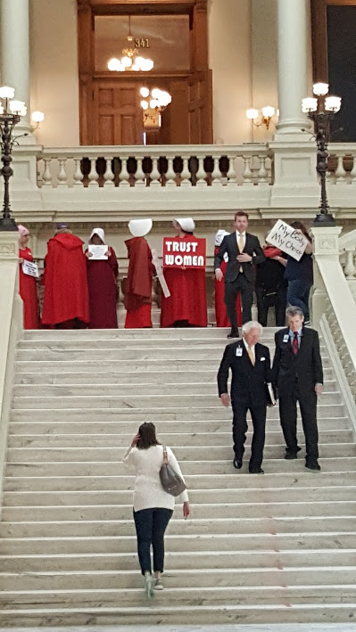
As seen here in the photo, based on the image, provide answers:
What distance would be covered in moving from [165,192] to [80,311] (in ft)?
12.5

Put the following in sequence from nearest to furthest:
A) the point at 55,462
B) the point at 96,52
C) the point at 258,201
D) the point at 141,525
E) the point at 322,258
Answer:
the point at 141,525, the point at 55,462, the point at 322,258, the point at 258,201, the point at 96,52

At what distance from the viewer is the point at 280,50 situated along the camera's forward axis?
2238 centimetres

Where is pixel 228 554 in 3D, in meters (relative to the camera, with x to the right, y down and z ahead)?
(0.44, 2.07, 12.35)

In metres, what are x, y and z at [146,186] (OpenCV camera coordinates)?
(-0.48, -1.99, 21.92)

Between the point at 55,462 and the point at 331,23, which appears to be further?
the point at 331,23

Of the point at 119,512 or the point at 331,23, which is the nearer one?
the point at 119,512

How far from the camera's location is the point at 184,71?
90.6 feet

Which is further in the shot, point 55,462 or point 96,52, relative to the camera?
point 96,52

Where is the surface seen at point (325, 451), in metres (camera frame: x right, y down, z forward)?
(1.45, 1.33, 14.01)

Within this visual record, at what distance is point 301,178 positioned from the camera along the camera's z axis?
21.8 meters

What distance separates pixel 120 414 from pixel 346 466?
2414mm

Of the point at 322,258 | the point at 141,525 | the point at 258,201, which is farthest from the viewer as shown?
the point at 258,201

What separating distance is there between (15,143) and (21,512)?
995 centimetres

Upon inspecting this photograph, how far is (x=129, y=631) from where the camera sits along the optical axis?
11297 millimetres

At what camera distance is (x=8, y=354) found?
1508 cm

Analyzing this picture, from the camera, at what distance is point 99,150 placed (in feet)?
72.1

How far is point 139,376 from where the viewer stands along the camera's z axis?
50.6 feet

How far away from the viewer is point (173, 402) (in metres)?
14.8

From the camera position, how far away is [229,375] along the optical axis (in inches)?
611

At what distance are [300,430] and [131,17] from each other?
17.1m

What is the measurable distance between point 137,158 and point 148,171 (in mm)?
910

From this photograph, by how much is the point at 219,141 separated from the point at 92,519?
13.1 meters
